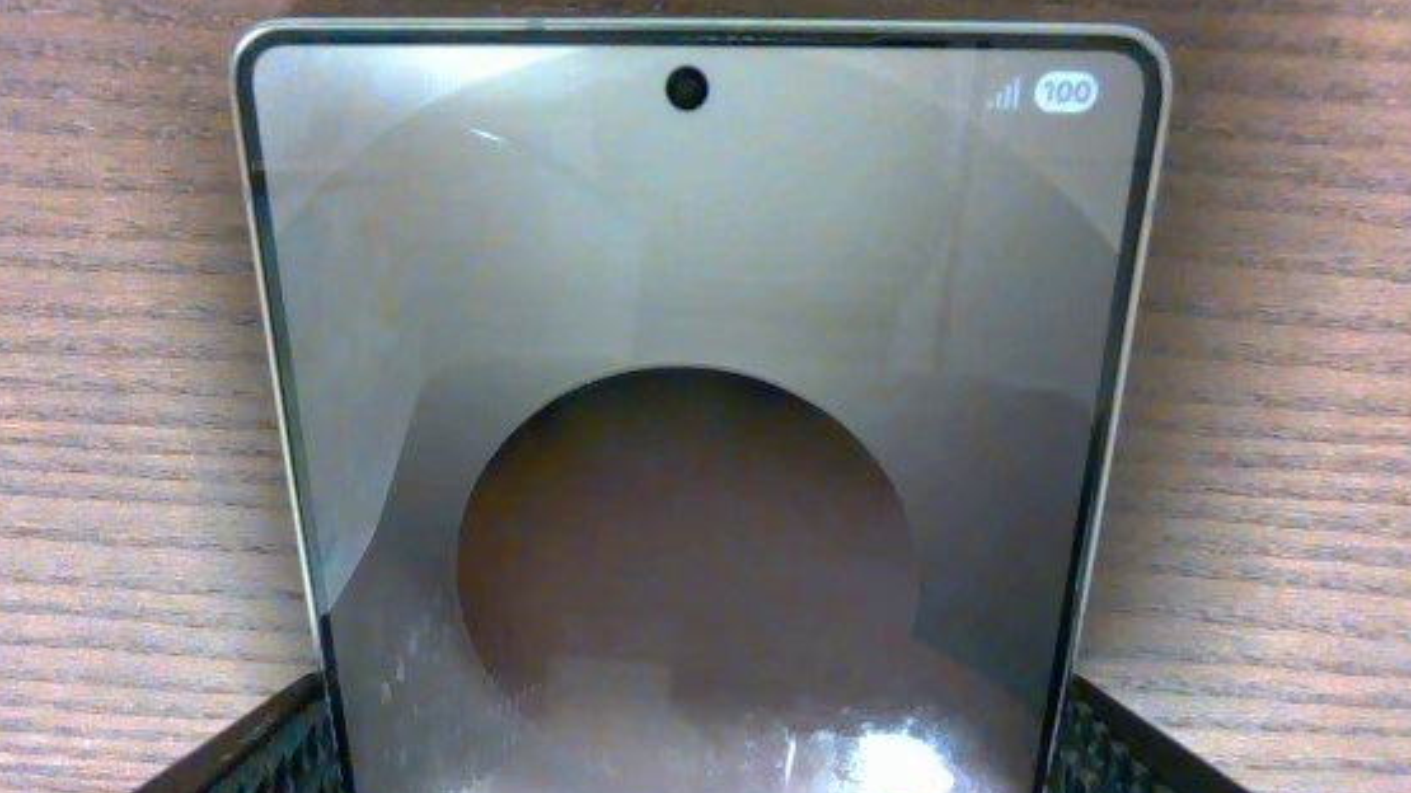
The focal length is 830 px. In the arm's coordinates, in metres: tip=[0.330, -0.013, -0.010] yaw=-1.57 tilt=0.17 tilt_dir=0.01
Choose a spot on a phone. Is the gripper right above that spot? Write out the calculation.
Phone: pixel (700, 265)
Spot straight below the gripper: (702, 722)
Error right in the picture ≈ 0.000 m
Error up in the picture ≈ 0.052 m
Picture right, in the arm's axes = (cos(yaw), sin(yaw)) = (cos(-1.57), sin(-1.57)) = (0.001, -1.000)
Picture up, in the arm's axes = (-sin(yaw), cos(yaw)) = (1.000, 0.001)
Move = error right × picture right + error up × picture up = 0.000 × (0.001, -1.000) + 0.052 × (1.000, 0.001) = (0.052, 0.000) m
Goal = tip + move = (0.330, -0.013) + (0.052, 0.000) = (0.382, -0.013) m
Distance to move = √(0.052² + 0.000²) = 0.052 m
Lined up (within 0.02 m)? 0.052 ≥ 0.02, so no
